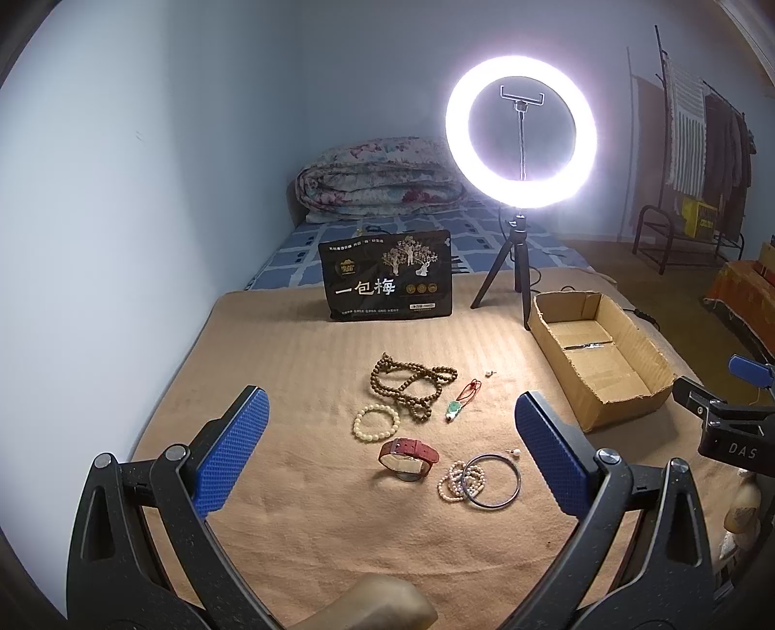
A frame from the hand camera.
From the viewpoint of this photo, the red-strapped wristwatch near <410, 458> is 11.4 inches away.
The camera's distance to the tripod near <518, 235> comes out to 19.2 inches.
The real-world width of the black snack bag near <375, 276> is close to 6.3 inches.
